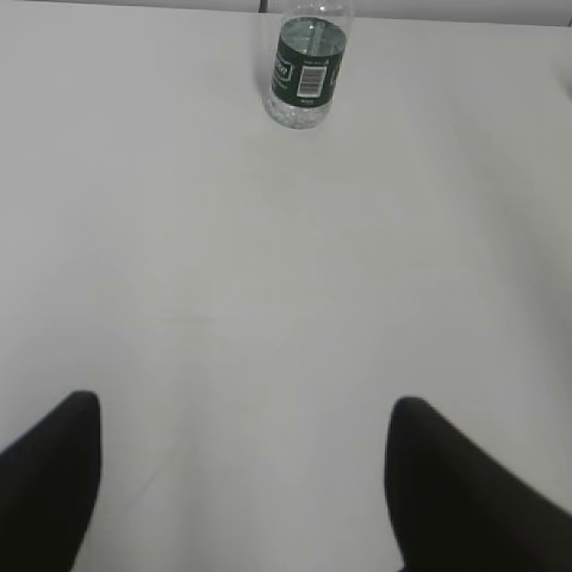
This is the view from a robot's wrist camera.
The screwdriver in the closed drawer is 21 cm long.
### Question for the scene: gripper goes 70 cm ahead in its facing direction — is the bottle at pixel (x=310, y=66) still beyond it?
no

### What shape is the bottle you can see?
Roughly cylindrical

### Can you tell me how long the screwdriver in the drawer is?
21 cm

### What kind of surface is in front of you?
It is a plain, smooth white surface, like a tabletop.

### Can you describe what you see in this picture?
A clear plastic bottle with a dark green label stands near the far edge of a plain white surface, with two dark gripper fingers in the foreground.

